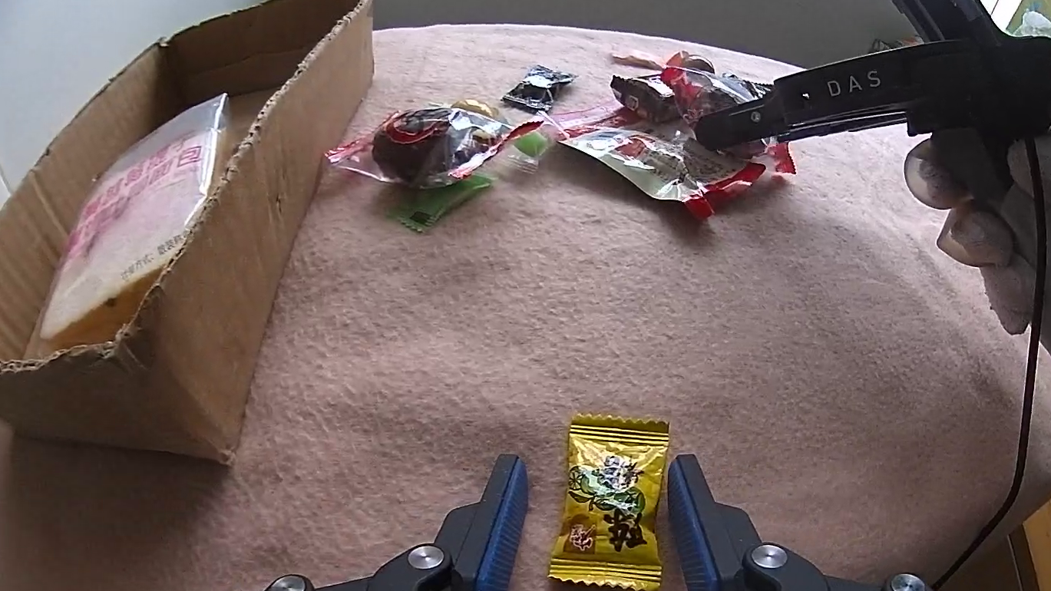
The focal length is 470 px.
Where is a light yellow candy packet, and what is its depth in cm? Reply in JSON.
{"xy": [616, 457], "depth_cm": 12.4}
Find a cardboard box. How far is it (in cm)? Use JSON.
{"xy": [292, 59], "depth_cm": 20.7}
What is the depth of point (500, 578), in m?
0.086
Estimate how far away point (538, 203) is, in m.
0.186
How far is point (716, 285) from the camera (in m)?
0.176
